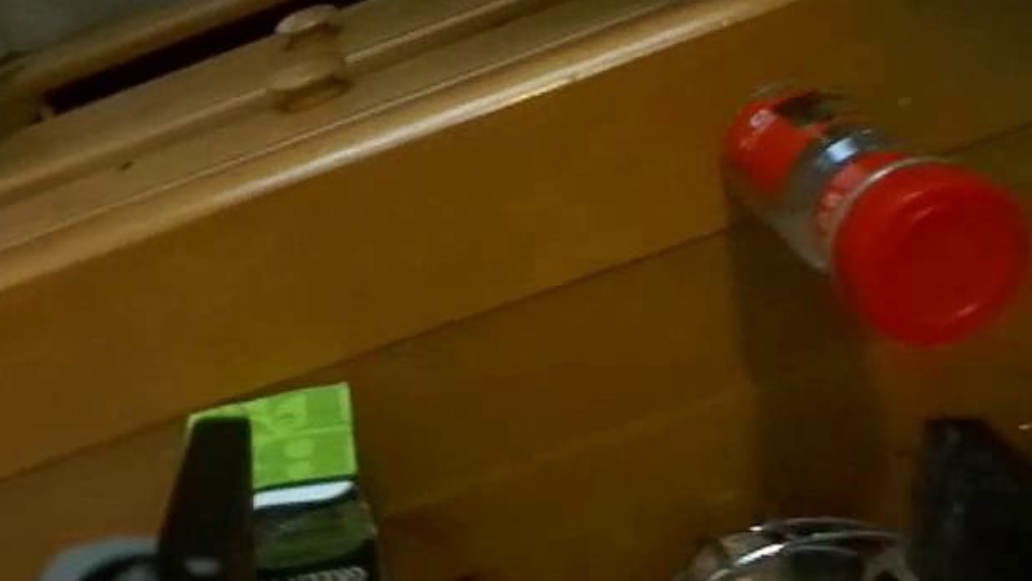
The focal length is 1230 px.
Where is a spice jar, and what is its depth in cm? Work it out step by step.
Location: (895, 220)
Opposite edges: (834, 282), (905, 150)
Size in the image = sqrt((905 - 834)^2 + (282 - 150)^2) = 150 px
Physical size: about 4.7 cm
Depth = focal length * physical size / size in the image = 1230 * 4.7 / 150 = 38.5 cm
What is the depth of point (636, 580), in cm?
56.8
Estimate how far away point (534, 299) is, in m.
0.52
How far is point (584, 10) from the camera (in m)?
0.64
